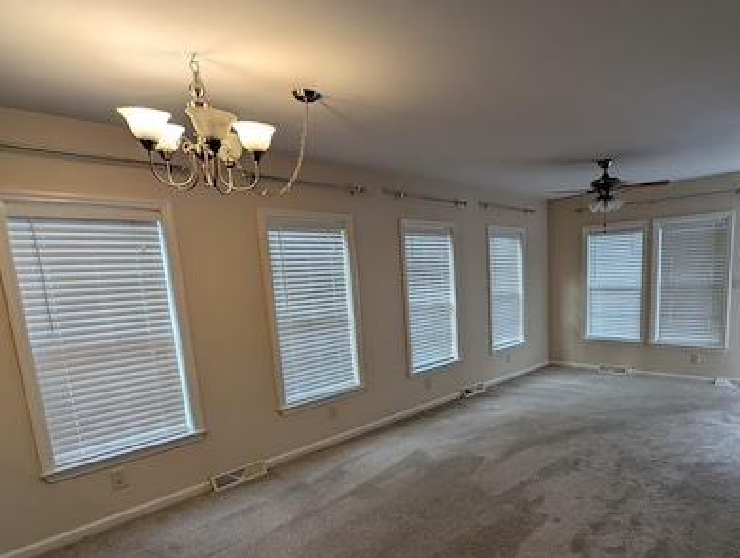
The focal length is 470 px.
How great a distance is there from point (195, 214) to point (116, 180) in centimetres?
46

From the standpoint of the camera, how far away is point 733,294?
4787mm

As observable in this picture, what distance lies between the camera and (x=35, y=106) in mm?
3011

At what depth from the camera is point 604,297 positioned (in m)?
6.03

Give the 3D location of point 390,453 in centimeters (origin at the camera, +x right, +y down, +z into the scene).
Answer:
(21, 150, 380)

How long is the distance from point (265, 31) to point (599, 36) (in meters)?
1.33

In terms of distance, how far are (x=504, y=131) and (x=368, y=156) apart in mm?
1190

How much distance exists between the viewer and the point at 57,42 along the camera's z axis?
2234 mm

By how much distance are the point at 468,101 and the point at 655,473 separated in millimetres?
2790

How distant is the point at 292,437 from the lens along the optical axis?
390 centimetres

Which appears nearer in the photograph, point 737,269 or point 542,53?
point 542,53

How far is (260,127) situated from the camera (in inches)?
88.3

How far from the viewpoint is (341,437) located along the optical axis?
419 centimetres

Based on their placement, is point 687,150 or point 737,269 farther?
point 737,269

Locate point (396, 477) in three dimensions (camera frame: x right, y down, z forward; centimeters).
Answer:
(22, 150, 331)

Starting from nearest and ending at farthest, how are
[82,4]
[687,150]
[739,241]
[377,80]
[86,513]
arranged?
[82,4]
[377,80]
[86,513]
[687,150]
[739,241]

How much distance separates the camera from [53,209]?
3.06 metres

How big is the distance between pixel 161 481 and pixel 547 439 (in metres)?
2.97

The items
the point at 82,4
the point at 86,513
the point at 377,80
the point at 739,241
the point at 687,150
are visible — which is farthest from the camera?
the point at 739,241

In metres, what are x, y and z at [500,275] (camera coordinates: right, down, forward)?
(1.76, -0.01, 5.94)

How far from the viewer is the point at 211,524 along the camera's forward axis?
9.66ft

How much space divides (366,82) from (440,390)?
3.52 meters
